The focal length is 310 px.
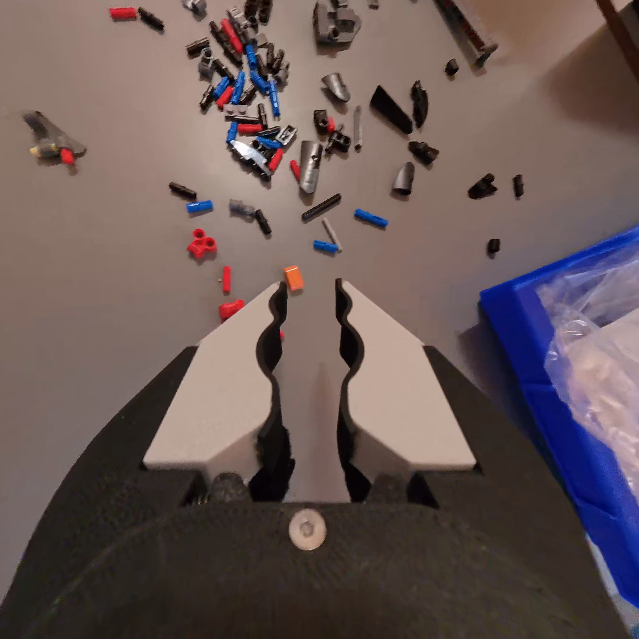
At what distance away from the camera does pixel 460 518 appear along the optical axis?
0.06 meters

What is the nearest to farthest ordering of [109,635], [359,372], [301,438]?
1. [109,635]
2. [359,372]
3. [301,438]

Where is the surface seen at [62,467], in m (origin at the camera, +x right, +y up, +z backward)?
(-0.137, -0.079, -0.164)

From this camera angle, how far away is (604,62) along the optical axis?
284 mm

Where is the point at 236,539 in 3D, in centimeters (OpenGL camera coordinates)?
(-1.3, -3.4, -4.8)

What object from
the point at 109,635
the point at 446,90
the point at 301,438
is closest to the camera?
the point at 109,635

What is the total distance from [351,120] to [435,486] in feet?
0.79

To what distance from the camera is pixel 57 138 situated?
0.573 ft

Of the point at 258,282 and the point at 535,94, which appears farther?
the point at 535,94

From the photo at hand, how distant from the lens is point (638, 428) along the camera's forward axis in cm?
15.5

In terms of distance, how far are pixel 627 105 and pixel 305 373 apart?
376mm

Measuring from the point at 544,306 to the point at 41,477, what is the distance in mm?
296

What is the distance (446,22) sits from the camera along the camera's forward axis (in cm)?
25.1

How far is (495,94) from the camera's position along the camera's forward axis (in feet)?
0.83

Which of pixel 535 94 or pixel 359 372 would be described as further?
pixel 535 94

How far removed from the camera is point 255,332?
0.321 feet

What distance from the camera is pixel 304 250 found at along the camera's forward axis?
0.21 m

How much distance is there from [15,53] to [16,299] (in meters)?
0.15

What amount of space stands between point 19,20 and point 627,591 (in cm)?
49.6

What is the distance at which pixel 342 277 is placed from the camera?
0.21 meters

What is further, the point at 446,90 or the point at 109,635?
the point at 446,90

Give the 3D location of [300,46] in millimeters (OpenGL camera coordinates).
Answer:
(-14, 198, -221)

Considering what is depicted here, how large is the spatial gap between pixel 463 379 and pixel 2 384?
22.1cm
